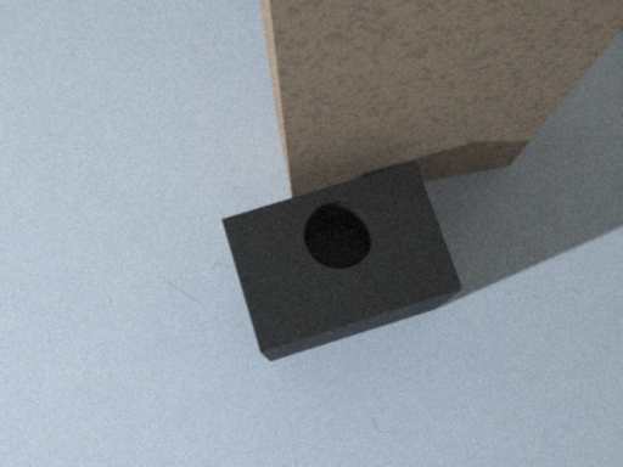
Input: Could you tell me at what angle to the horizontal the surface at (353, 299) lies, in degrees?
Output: 0
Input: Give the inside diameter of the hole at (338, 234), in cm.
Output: 2.9
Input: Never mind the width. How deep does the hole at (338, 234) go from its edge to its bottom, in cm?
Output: 4.0
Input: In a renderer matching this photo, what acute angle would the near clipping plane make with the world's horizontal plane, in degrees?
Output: 14
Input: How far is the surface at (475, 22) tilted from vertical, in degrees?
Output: 0
